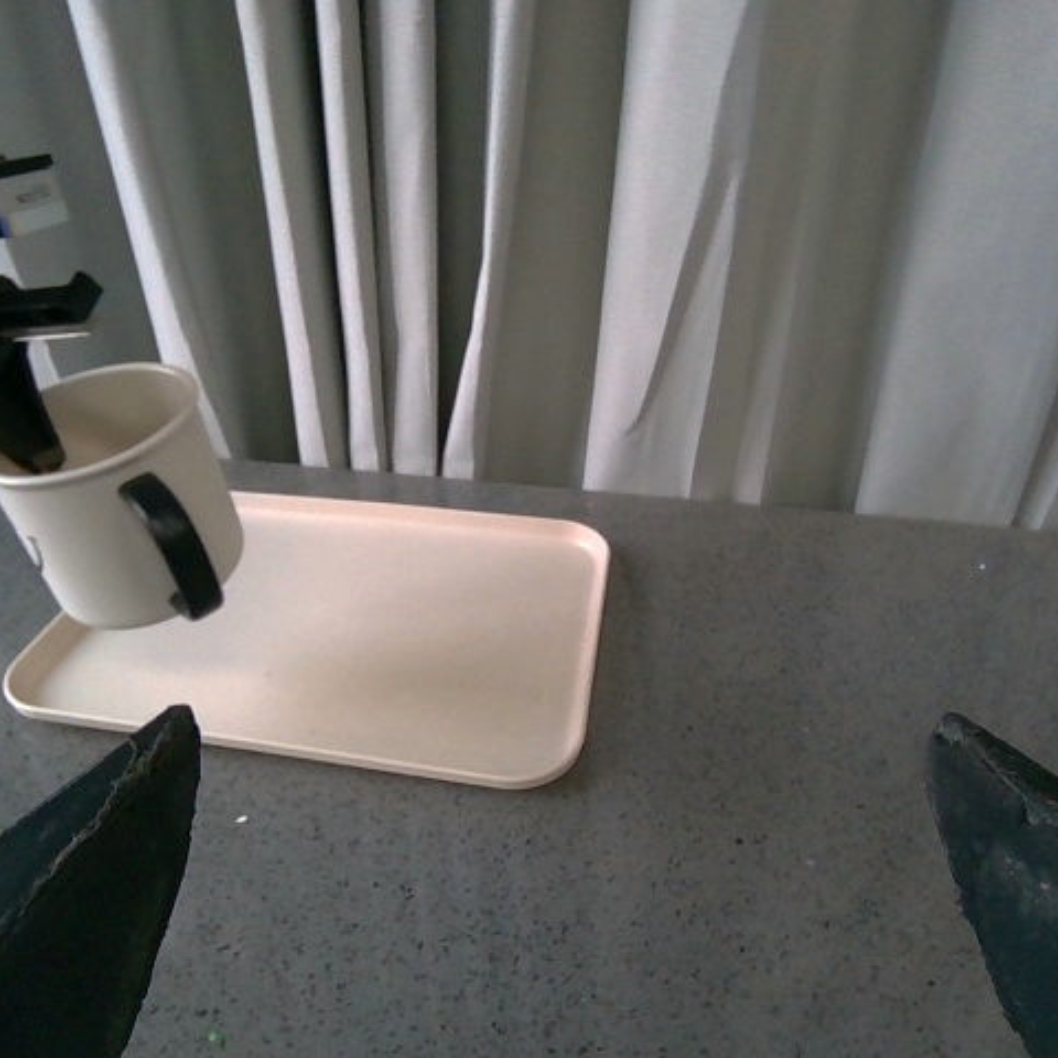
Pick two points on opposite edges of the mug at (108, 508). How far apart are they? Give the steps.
True size ≈ 11.0 cm
Edges: (68, 380), (145, 624)
Apparent size = √((145 − 68)² + (624 − 380)²) = 256 px
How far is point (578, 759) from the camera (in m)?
0.423
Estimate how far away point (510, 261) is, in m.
0.559
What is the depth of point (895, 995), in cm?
32.2
